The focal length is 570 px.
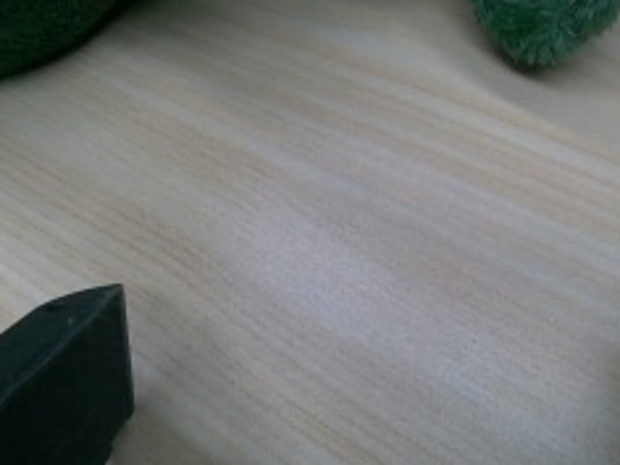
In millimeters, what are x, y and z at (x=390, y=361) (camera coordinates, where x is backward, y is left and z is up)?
(-101, -15, -23)

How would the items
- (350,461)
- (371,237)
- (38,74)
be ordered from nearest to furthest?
(350,461) < (371,237) < (38,74)

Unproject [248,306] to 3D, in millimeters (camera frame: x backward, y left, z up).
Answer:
(-109, 11, -14)

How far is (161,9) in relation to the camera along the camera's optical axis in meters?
0.151

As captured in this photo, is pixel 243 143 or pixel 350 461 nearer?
pixel 350 461

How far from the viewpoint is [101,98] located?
0.136 meters

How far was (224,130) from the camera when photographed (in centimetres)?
13.0

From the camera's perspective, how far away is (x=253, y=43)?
0.471 feet

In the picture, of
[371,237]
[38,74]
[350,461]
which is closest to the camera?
[350,461]

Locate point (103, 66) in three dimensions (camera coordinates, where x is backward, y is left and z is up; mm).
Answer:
(-142, 49, 39)

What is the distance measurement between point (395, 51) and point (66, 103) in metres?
0.078

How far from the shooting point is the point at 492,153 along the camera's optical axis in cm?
12.3

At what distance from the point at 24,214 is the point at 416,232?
8.1cm

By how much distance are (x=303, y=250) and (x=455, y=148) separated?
0.041 meters

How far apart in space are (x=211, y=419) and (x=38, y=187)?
0.209 ft

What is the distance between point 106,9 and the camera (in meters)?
0.146

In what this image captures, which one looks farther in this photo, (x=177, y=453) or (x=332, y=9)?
(x=332, y=9)

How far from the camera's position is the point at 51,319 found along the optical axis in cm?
7.2

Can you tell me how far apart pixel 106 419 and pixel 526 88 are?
0.369 ft

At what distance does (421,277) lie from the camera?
0.359 ft

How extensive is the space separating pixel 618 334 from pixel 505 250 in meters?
0.026

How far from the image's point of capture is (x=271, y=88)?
136mm

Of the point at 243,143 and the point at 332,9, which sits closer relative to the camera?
the point at 243,143
